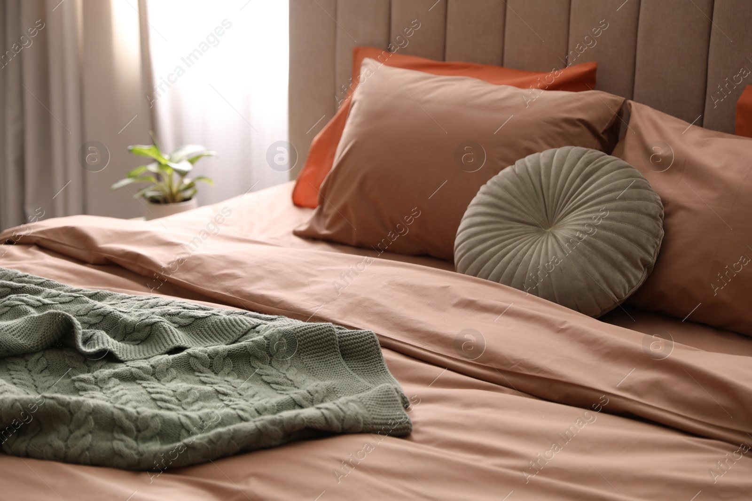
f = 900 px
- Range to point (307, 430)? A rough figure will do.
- 1.18 m
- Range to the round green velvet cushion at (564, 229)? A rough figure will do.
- 1.42 m
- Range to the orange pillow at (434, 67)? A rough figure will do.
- 1.84 m
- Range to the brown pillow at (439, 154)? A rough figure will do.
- 1.58 m
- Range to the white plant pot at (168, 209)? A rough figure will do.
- 2.21 m
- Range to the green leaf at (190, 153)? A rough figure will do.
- 2.22 m
